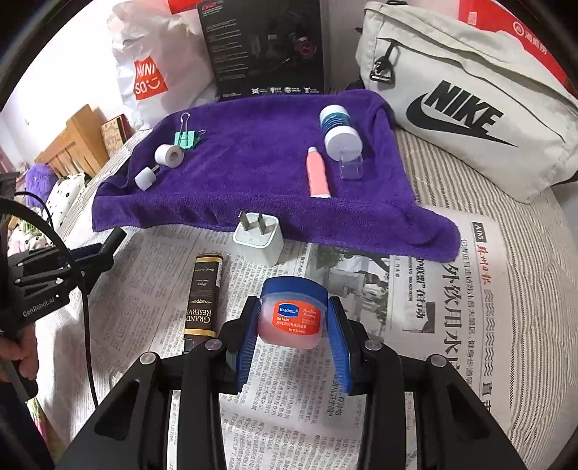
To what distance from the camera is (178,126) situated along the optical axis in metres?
0.292

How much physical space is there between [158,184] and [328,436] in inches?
11.70

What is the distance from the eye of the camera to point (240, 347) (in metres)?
0.077

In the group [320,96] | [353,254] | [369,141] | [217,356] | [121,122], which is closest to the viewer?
[217,356]

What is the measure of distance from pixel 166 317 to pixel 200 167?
0.561ft

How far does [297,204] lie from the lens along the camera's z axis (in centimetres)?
14.2

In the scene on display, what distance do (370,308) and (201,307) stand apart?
0.370ft

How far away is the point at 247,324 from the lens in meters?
0.093

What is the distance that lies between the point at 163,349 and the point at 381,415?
14.9cm

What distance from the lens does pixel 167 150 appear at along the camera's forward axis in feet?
0.731

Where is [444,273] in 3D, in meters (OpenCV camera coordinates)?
(0.114, 0.020, 0.140)

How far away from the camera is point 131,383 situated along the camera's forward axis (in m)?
0.050

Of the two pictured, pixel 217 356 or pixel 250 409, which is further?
pixel 250 409

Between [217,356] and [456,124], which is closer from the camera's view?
[217,356]

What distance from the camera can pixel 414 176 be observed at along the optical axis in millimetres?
203

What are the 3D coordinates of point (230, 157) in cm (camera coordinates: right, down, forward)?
(-7.3, -10.2, 23.6)

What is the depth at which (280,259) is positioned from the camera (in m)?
0.165

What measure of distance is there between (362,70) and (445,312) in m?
0.315

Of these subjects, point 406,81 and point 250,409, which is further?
point 406,81

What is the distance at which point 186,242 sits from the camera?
182mm

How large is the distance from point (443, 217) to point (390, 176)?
5.3 cm

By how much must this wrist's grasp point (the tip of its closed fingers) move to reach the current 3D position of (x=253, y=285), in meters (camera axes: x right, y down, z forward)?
(-0.030, -0.009, 0.026)

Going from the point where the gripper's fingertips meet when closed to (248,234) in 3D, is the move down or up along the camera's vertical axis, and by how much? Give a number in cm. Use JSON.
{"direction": "up", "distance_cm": 4.5}

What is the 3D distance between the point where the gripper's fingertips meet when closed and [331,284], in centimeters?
3.3

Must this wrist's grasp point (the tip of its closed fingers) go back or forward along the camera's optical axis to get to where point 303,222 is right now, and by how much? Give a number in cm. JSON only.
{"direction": "forward", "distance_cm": 2.3}

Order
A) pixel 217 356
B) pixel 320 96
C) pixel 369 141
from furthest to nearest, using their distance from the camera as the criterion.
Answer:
pixel 320 96 > pixel 369 141 > pixel 217 356

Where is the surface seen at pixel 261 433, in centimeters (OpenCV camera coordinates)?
(-1.9, 11.0, 9.6)
